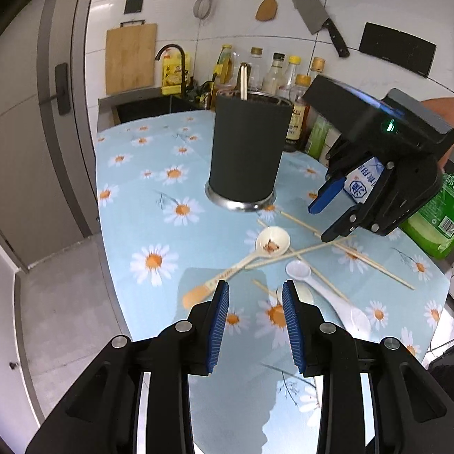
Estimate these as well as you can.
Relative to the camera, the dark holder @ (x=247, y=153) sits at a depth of 0.266m.
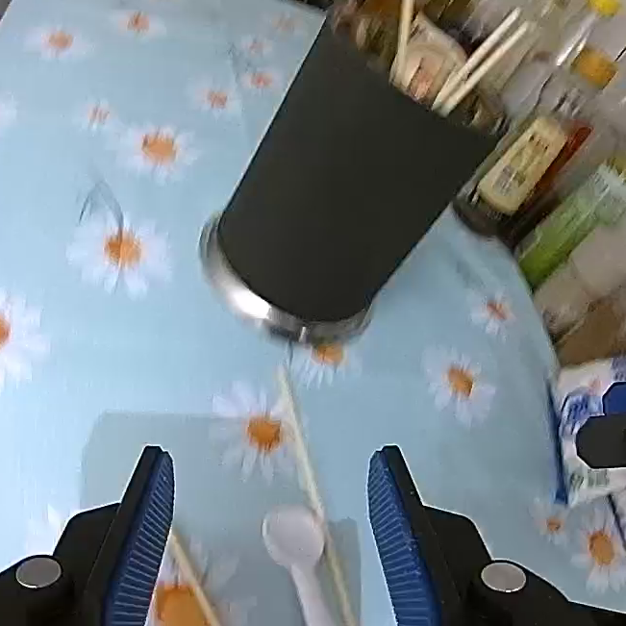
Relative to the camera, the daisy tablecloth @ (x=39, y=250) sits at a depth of 0.311m.
